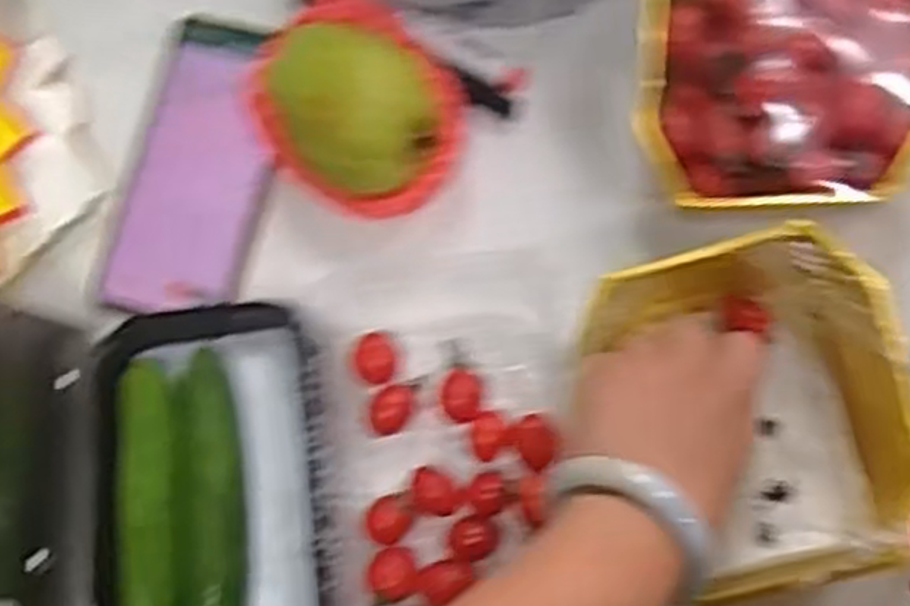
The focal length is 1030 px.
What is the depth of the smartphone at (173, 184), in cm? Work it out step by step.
Edges: (240, 25), (154, 313)
Actual size parallel to the image plane ≈ 15.9 cm
Apparent size = √((240 - 154)² + (313 - 25)²) = 301 px
Distance from the camera = focal length × actual size / apparent size = 1030 × 15.9 / 301 = 54.4 cm
